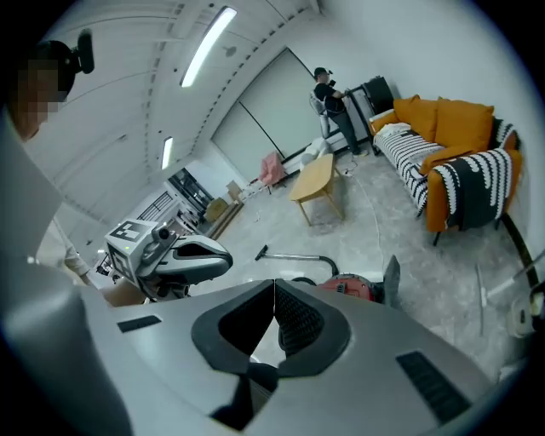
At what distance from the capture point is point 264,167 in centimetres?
363.1

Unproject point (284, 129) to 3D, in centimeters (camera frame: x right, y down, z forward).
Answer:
(29.8, -226.2, 290.0)

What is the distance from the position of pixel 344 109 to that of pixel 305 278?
8.069ft

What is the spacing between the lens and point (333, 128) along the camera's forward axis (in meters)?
2.48

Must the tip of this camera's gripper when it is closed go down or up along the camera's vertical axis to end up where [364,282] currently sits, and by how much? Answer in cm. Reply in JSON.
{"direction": "down", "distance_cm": 20.2}

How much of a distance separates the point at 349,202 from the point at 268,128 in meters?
2.92

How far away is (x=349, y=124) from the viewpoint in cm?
167.7

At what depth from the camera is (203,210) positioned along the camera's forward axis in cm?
580.5

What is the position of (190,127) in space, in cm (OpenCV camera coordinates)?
(-223.0, -243.9, 269.5)

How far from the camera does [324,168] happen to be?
1.40 metres

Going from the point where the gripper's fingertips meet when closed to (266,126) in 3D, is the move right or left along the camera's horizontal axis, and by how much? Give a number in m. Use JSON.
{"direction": "left", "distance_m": 0.156}

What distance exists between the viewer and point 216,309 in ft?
0.19

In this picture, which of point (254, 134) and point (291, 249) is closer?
point (291, 249)

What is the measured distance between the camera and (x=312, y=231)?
1.48 m

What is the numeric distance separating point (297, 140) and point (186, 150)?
11.729 feet

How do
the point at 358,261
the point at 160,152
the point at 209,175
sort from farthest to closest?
the point at 209,175 > the point at 160,152 > the point at 358,261

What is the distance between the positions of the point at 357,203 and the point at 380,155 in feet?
3.74

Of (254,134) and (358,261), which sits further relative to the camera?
(254,134)

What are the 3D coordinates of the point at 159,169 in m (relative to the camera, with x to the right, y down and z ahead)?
(-3.366, -1.446, 2.956)

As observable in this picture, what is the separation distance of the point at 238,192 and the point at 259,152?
1.88m

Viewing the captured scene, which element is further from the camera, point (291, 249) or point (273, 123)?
point (273, 123)

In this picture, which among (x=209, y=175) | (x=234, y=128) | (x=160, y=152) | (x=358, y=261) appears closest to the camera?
(x=358, y=261)

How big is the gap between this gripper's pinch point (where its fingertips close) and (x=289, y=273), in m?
1.26

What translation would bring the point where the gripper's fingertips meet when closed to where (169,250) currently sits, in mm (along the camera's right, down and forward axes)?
(-155, -1, 61)

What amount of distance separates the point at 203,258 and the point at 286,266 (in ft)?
4.25

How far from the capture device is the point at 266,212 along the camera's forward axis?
287.2cm

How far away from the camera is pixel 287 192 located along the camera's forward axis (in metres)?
2.89
